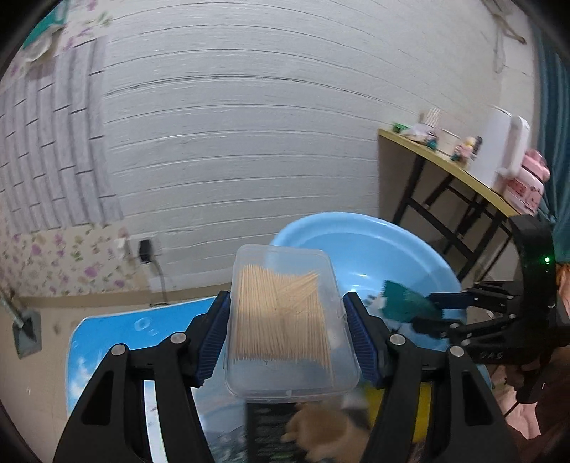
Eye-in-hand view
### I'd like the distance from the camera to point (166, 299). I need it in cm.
Around 81.4 cm

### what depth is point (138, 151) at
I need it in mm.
Around 469 mm

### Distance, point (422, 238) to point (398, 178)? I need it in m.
Around 0.645 m

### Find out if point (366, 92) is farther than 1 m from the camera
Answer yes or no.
No

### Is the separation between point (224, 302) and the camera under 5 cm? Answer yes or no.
No

